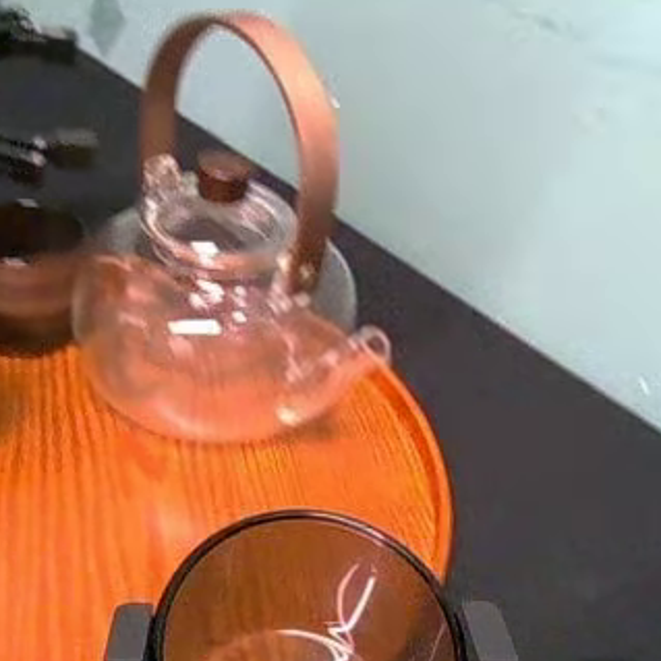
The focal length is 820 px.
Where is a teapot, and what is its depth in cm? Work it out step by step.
Location: (216, 291)
Opposite edges: (161, 47), (255, 437)
Size in the image = √((255 - 161)² + (437 - 47)²) = 401 px
Actual size ≈ 18.5 cm
Depth = focal length × actual size / size in the image = 820 × 18.5 / 401 = 37.8 cm
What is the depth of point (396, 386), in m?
0.43
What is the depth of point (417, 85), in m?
0.54
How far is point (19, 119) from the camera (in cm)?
70.0
